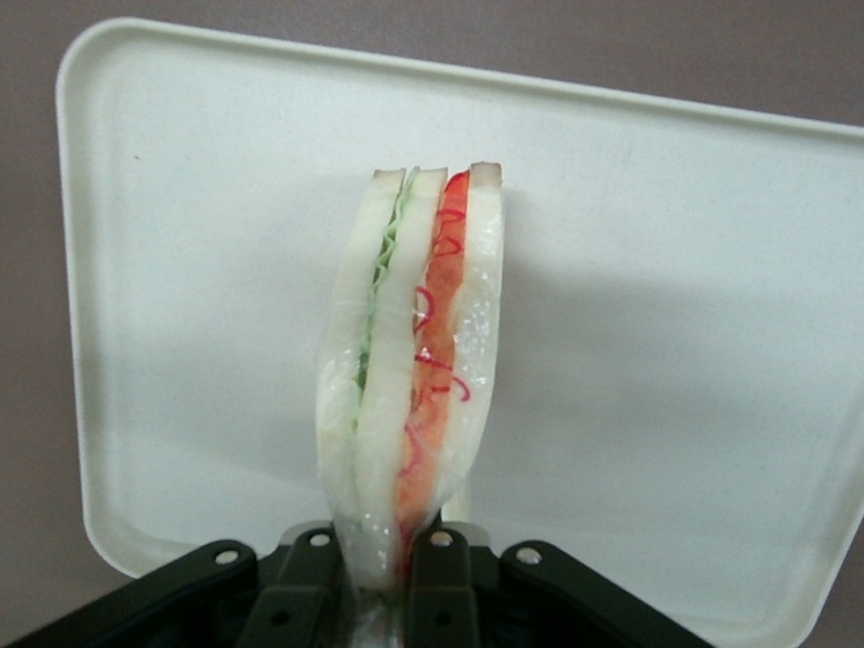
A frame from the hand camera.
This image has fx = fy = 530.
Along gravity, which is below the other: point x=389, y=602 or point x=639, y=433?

Point x=639, y=433

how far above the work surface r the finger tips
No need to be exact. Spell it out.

Four inches

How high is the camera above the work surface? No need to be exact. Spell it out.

Nine inches

